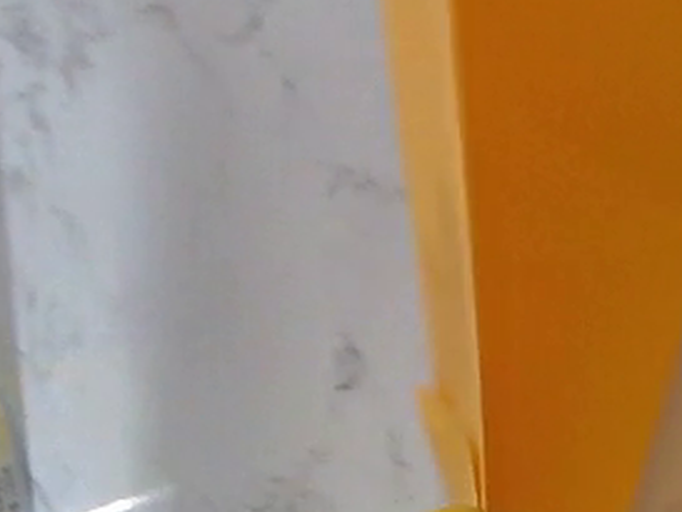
> How far away does the surface at (500, 78) sit from the point where this was shot?
Around 14.0 cm.
> closer to camera: the surface at (213, 320) or the surface at (450, 400)?
The surface at (450, 400).
> I need to know: is the surface at (393, 86) nearer the camera than the surface at (648, 198) is? Reply YES or NO.
NO.
> The surface at (161, 295) vs the surface at (383, 265), which is nearer the lens?
The surface at (383, 265).
